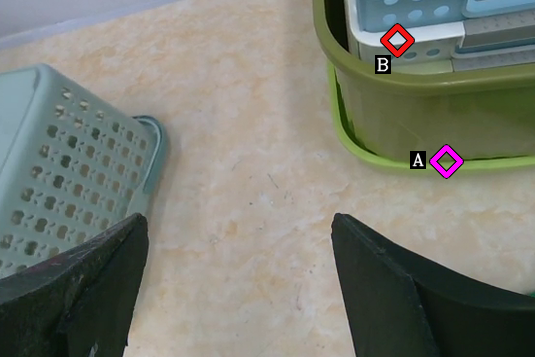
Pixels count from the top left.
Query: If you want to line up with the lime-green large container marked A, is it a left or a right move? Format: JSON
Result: {"answer": "right"}
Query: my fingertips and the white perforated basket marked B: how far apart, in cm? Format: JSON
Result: {"answer_cm": 16.0}
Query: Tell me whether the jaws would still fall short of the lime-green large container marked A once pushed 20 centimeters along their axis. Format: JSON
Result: {"answer": false}
